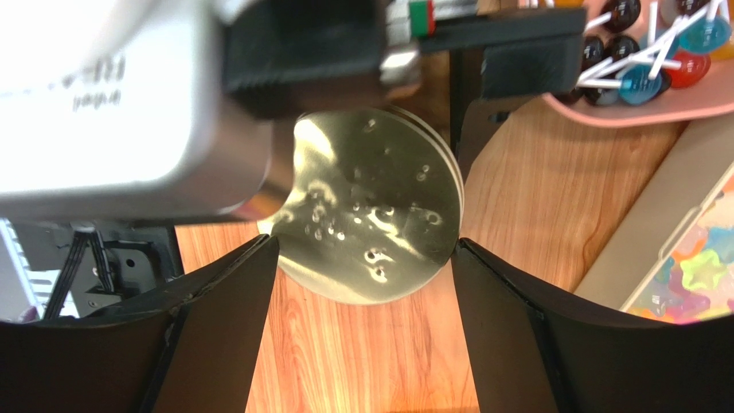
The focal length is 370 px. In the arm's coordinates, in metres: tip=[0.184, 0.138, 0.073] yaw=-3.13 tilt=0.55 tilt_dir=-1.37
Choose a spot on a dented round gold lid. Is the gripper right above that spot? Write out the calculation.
Dented round gold lid: at (365, 224)
Spot straight below the gripper: (360, 247)
Error right in the picture ≈ 0.002 m
Error up in the picture ≈ 0.012 m
Picture right, in the arm's axes = (cos(yaw), sin(yaw)) = (cos(-3.13), sin(-3.13)) = (-1.000, -0.012)
Picture up, in the arm's axes = (-sin(yaw), cos(yaw)) = (0.012, -1.000)
Move = error right × picture right + error up × picture up = 0.002 × (-1.000, -0.012) + 0.012 × (0.012, -1.000) = (-0.002, -0.012) m
New position = tip + move = (0.184, 0.138) + (-0.002, -0.012) = (0.182, 0.126) m
Length of the move = √((-0.002)² + (-0.012)²) = 0.012 m
Lined up (within 0.02 m)? 0.012 < 0.02, so yes
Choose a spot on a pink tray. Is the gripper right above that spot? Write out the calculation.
Pink tray: at (704, 101)
Spot straight below the gripper: (360, 247)
Error right in the picture ≈ 0.131 m
Error up in the picture ≈ 0.054 m
Picture right, in the arm's axes = (cos(yaw), sin(yaw)) = (cos(-3.13), sin(-3.13)) = (-1.000, -0.012)
Picture up, in the arm's axes = (-sin(yaw), cos(yaw)) = (0.012, -1.000)
Move = error right × picture right + error up × picture up = 0.131 × (-1.000, -0.012) + 0.054 × (0.012, -1.000) = (-0.130, -0.056) m
New position = tip + move = (0.184, 0.138) + (-0.130, -0.056) = (0.054, 0.082) m
Length of the move = √((-0.130)² + (-0.056)²) = 0.142 m
Lined up (within 0.02 m)? 0.142 ≥ 0.02, so no
